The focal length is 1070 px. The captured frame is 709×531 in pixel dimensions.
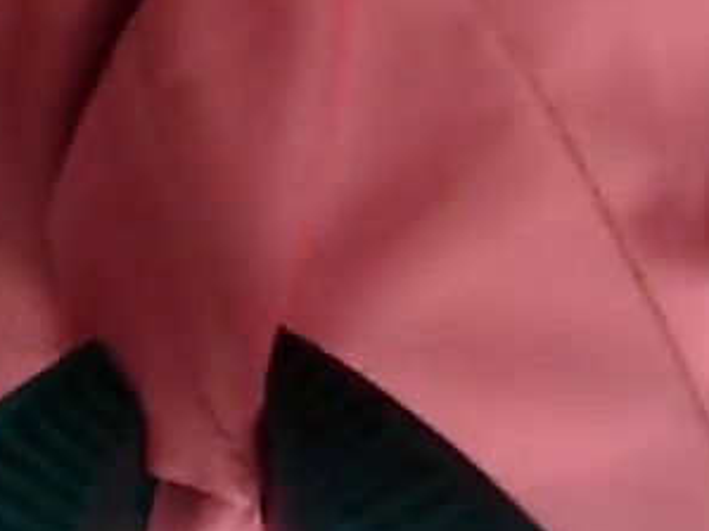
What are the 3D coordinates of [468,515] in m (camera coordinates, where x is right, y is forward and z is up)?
(0.010, 0.098, -0.022)

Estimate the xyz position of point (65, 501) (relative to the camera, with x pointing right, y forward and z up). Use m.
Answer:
(-0.026, 0.097, -0.021)

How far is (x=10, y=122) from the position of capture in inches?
4.77

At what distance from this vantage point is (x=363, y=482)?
102 mm

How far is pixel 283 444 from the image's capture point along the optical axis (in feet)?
0.358

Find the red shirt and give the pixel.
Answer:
(442, 86)

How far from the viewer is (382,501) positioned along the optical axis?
100 mm

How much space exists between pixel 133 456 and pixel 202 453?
0.010m

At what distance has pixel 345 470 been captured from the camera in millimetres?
104

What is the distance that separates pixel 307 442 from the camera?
0.109 m

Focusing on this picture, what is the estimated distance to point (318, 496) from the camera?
101 millimetres

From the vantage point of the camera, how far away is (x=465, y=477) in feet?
0.337
